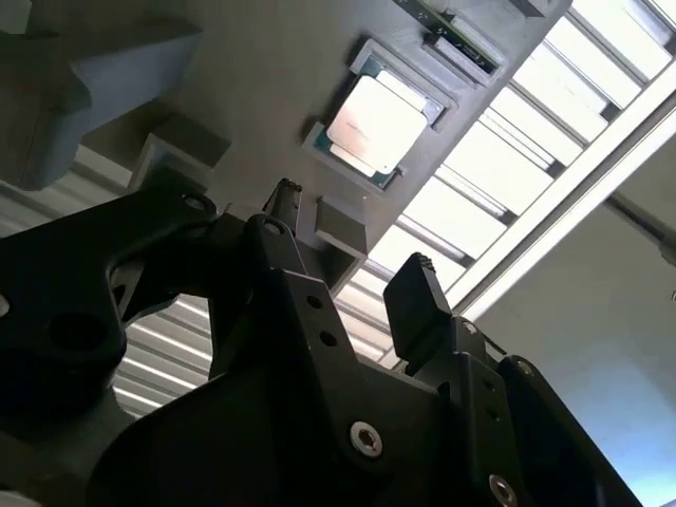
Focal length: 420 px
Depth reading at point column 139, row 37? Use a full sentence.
The range from the camera to point column 139, row 37 is 14.7 cm.
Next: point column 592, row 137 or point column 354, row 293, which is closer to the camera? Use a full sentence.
Point column 592, row 137 and point column 354, row 293 differ in depth, and the closer of them is point column 592, row 137.
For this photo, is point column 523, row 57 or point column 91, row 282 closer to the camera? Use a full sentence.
Measured from the camera, the closer of point column 523, row 57 and point column 91, row 282 is point column 91, row 282.
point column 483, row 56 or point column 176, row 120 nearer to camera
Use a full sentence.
Of point column 483, row 56 and point column 176, row 120, the one in front from the camera's view is point column 483, row 56.
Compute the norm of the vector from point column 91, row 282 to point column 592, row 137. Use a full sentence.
The straight-line distance between point column 91, row 282 and point column 592, row 137 is 26.6 cm.
